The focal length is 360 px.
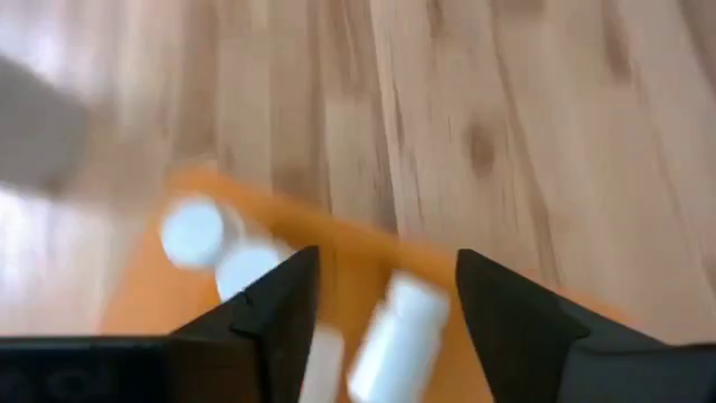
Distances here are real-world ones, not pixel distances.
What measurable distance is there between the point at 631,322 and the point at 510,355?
20.3 cm

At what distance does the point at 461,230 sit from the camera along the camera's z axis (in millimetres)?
246

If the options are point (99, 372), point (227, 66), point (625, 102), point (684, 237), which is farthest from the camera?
point (227, 66)

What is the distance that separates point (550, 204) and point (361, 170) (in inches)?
5.18

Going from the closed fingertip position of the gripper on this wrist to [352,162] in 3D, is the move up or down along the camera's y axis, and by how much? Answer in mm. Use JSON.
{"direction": "up", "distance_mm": 49}

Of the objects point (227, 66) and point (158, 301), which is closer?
point (158, 301)

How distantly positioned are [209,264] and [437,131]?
0.177 meters

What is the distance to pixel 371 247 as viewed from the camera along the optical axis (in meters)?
0.250

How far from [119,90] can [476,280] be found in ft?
1.120

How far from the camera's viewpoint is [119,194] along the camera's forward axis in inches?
11.19

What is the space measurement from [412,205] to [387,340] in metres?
0.096

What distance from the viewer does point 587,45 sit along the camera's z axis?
26.7 centimetres

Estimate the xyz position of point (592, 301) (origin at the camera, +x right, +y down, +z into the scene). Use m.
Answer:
(0.146, 0.061, 0.226)

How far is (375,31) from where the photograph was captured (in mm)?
292

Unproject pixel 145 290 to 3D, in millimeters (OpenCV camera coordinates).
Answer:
(-157, 63, 263)

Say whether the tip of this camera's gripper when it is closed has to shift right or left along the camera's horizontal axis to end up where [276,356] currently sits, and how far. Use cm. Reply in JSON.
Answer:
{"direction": "left", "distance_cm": 2.7}

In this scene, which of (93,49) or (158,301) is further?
(93,49)

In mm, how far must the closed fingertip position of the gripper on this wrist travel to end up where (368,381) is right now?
114

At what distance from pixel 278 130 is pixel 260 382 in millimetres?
239

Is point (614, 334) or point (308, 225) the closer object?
point (614, 334)

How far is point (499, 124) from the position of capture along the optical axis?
0.856 ft

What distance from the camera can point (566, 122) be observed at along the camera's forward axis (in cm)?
25.5

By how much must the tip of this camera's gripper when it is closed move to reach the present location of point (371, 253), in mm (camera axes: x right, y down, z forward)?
(-2, 15, 140)

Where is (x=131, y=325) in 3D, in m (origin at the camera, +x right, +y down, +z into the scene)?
(-0.165, 0.087, 0.258)

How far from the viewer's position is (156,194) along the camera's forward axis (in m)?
0.280

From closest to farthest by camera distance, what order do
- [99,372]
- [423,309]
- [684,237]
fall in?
1. [99,372]
2. [423,309]
3. [684,237]

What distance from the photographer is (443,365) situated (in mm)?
226
